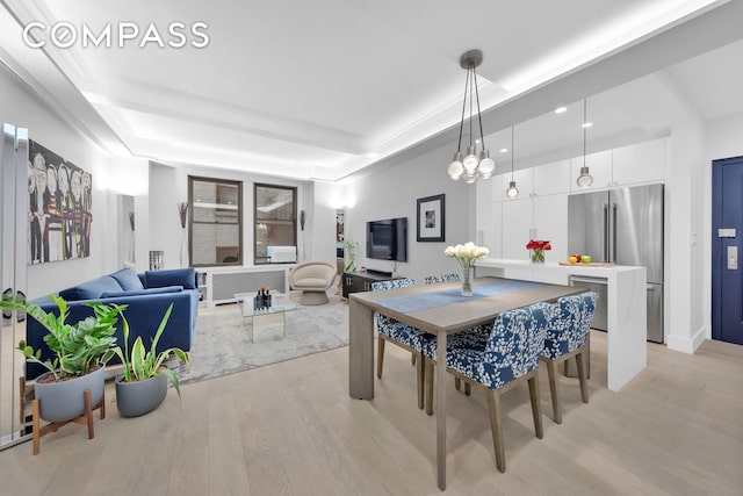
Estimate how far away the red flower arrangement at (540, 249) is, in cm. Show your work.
Edge pixels: (525, 247), (551, 247)
Real span ≈ 25.8 cm
Apparent span = 551 - 525 = 26 px
Focal length ≈ 290 px
Distance = focal length * real span / apparent span = 290 * 25.8 / 26 = 287.8 cm
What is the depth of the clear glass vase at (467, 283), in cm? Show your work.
Edge pixels: (467, 267), (467, 296)
Real span ≈ 22.4 cm
Apparent span = 296 - 267 = 29 px
Distance = focal length * real span / apparent span = 290 * 22.4 / 29 = 224.0 cm
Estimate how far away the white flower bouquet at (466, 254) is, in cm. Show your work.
Edge pixels: (447, 257), (488, 248)
Real span ≈ 32.0 cm
Apparent span = sqrt((488 - 447)^2 + (257 - 248)^2) = 42 px
Distance = focal length * real span / apparent span = 290 * 32.0 / 42 = 221.0 cm
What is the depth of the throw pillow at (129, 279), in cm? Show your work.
Edge pixels: (111, 274), (143, 289)
Real span ≈ 42.4 cm
Apparent span = sqrt((143 - 111)^2 + (289 - 274)^2) = 35 px
Distance = focal length * real span / apparent span = 290 * 42.4 / 35 = 351.3 cm
